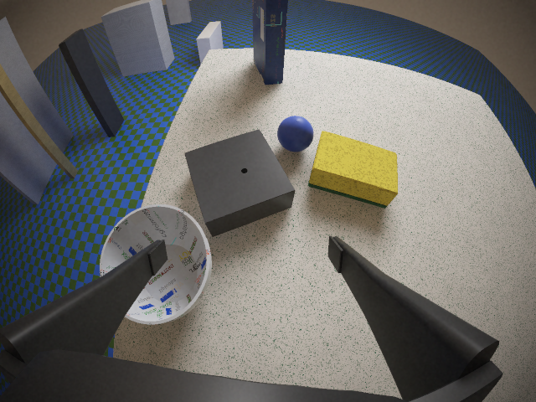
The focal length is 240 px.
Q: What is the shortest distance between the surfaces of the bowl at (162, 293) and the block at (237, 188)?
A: 8mm
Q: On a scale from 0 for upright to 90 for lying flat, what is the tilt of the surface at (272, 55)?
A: 0°
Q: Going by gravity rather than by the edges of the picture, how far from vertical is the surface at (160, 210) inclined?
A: 7°
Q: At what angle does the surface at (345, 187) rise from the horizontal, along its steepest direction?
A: 90°
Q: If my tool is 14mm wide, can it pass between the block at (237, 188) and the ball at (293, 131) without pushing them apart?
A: Yes
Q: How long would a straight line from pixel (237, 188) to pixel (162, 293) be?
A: 132mm
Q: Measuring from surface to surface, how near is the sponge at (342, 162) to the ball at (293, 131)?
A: 8mm
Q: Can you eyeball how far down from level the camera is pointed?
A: 61°
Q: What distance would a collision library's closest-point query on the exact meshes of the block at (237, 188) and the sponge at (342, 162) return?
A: 31mm
